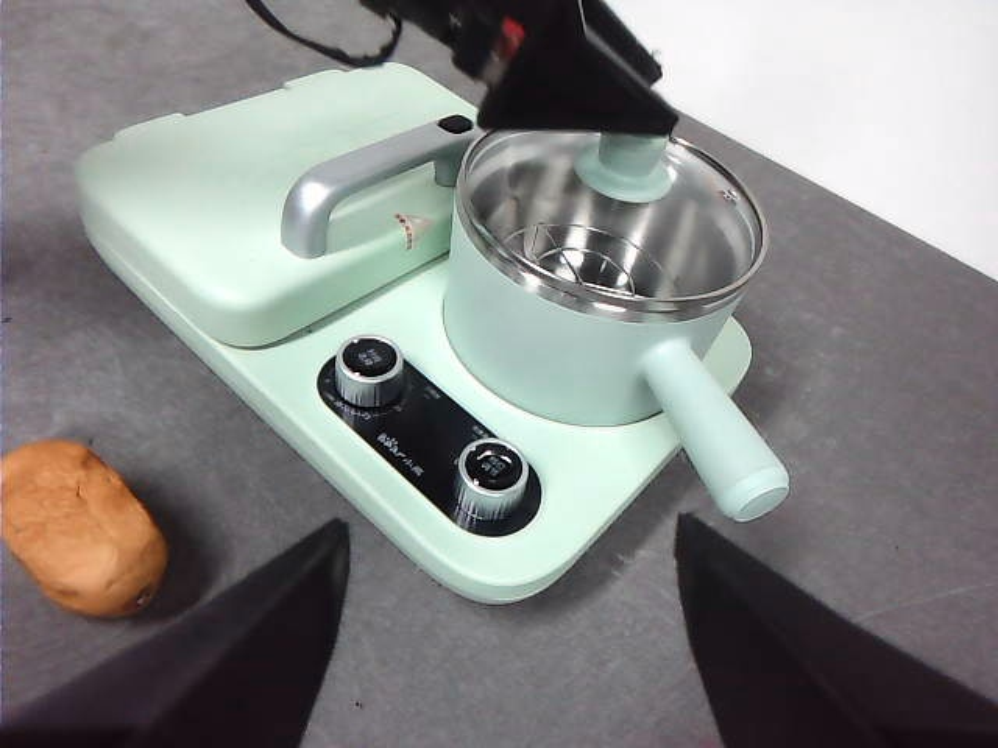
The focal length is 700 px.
Q1. alignment move for the potato?
A1. Shift 17.6cm left and 10.2cm down.

Q2. quick check: the mint-green appliance seen at x=320, y=323 left or right of the tool tip
A2. From what I can see, left.

Q3. Along the gripper's forward direction, how far do the fingertips have left to the potato?
A3. The potato is 14.4cm ahead.

Q4. how far away is the mint-green appliance seen at x=320, y=323 from the camera in this shot
A4. The mint-green appliance seen at x=320, y=323 sits about 38.4cm away.

